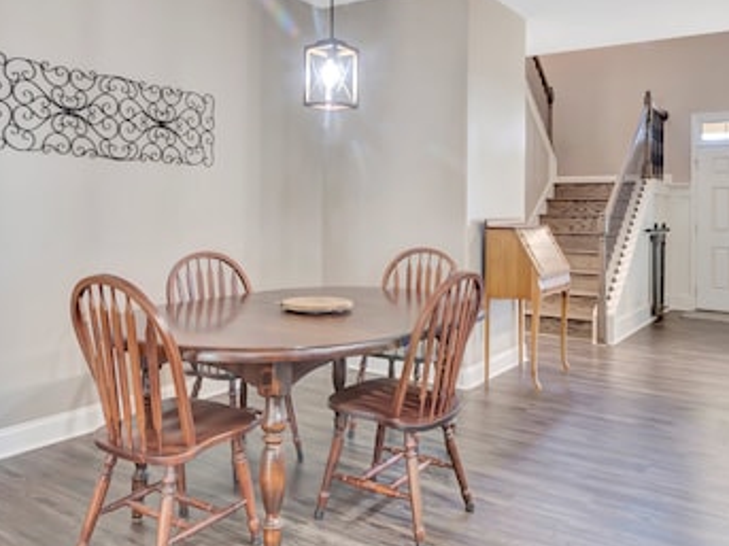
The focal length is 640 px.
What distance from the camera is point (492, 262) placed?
4.36m

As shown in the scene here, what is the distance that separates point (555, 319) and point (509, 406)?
7.09 ft

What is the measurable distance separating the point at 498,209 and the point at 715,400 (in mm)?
1804

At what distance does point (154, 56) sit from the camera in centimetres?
350

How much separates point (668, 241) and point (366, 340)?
639cm

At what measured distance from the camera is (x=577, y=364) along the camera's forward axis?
16.0 feet

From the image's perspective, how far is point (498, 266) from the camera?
4.32 meters

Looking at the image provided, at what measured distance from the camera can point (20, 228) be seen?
301 cm

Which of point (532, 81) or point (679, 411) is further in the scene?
point (532, 81)

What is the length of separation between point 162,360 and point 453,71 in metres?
2.94

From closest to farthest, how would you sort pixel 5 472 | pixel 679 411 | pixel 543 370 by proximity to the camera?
1. pixel 5 472
2. pixel 679 411
3. pixel 543 370

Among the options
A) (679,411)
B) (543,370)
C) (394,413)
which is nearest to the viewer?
(394,413)

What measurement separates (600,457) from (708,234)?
5.08 metres

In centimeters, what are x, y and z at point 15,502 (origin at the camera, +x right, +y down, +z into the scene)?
(-136, 88, 262)

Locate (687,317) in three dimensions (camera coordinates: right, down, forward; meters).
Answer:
(3.44, 0.45, 6.91)

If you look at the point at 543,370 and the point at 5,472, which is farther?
the point at 543,370

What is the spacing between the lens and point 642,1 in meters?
4.39

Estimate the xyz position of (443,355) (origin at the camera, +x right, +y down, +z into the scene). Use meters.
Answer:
(0.28, 0.28, 2.31)

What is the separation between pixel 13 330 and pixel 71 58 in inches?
53.2

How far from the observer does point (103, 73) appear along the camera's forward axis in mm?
3266

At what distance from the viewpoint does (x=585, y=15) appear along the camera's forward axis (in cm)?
477

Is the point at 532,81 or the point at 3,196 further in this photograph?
the point at 532,81

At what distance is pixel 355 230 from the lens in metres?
4.65
